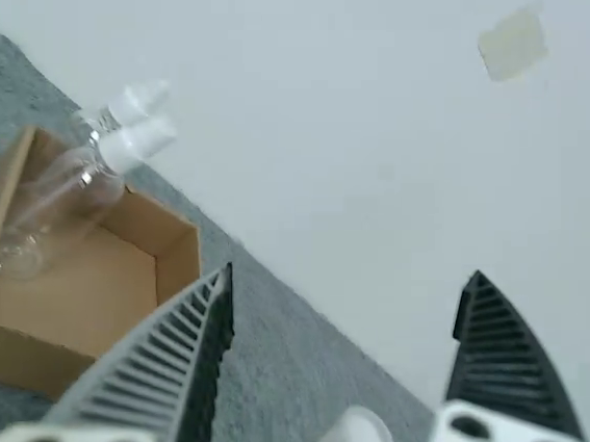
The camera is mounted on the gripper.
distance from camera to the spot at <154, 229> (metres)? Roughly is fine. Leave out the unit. 0.38
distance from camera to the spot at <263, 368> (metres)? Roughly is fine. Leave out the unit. 0.39
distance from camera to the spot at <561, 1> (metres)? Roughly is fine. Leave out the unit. 0.45
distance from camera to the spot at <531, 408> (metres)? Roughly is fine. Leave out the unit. 0.08
